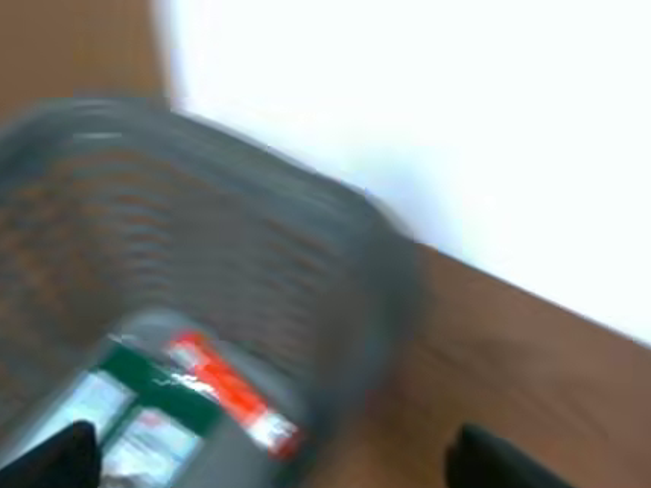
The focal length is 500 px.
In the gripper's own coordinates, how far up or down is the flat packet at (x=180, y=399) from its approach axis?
0.250 meters down
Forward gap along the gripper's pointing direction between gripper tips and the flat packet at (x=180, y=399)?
0.308 meters
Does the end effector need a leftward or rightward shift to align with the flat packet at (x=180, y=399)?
Left
